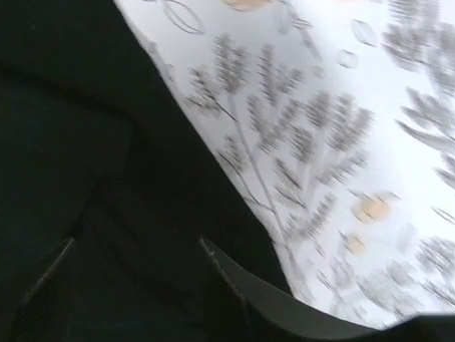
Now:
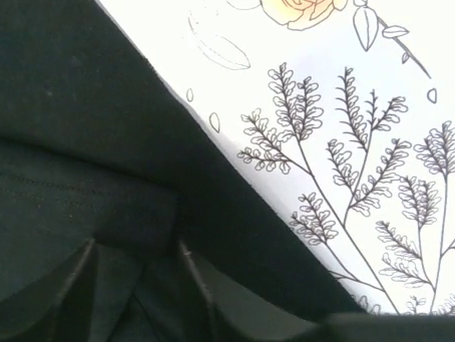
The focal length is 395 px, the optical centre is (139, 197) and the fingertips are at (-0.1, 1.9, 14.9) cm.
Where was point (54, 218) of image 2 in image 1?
[28, 136]
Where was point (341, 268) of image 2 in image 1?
[248, 193]
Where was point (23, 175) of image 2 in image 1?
out of view
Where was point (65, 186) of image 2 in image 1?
[41, 108]
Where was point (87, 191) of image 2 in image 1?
[61, 115]
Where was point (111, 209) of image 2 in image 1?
[78, 133]
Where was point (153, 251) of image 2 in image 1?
[110, 173]
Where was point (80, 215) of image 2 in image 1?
[52, 134]
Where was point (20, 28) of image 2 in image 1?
out of view
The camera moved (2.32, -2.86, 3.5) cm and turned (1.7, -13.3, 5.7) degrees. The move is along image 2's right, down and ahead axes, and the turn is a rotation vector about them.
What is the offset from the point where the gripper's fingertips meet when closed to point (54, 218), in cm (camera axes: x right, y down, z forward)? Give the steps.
Same point in image 1: (28, 136)
Lens distortion: small
Without the rotation = (28, 136) rotated by (-1.7, 13.3, -5.7) degrees = (118, 156)
Shift in x = 118 − 54 = 64 px
Pixels from centre = 118 − 139 = -21 px
Depth = (focal length × move right − pixels from centre × move ahead) ÷ shift = (395 × 2.32 − (-21) × 3.5) ÷ 64 = (916.4 − (-73.5)) ÷ 64 = 989.9 ÷ 64 = 15.5 cm
Right of the camera = (x − centre x) × depth ÷ focal length = (54 − 139) × 15.5 ÷ 395 = -3.3 cm
Down from the camera = (y − centre y) × depth ÷ focal length = (218 − 197) × 15.5 ÷ 395 = 0.8 cm
Offset = (right, down, depth) − fingertips = (-3.3, 0.8, 15.5) − (-0.1, 1.9, 14.9) = (-3.2, -1.1, 0.6) cm
Between the fingers? maybe
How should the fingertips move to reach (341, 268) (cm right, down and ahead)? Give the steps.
Same point in image 1: (248, 193)
Lens distortion: small
Without the rotation = (248, 193) rotated by (-1.7, 13.3, -5.7) degrees = (355, 188)
Shift in y = 188 − 268 = -80 px
Pixels from centre = 188 − 197 = -9 px
Depth = (focal length × move down − pixels from centre × move ahead) ÷ shift = (395 × (-2.86) − (-9) × 3.5) ÷ (-80) = (-1129.7 − (-31.5)) ÷ (-80) = -1098.2 ÷ (-80) = 13.7 cm
Right of the camera = (x − centre x) × depth ÷ focal length = (341 − 139) × 13.7 ÷ 395 = 7.0 cm
Down from the camera = (y − centre y) × depth ÷ focal length = (268 − 197) × 13.7 ÷ 395 = 2.5 cm
Offset = (right, down, depth) − fingertips = (7.0, 2.5, 13.7) − (-0.1, 1.9, 14.9) = (7.1, 0.6, -1.2) cm
Between the fingers? no
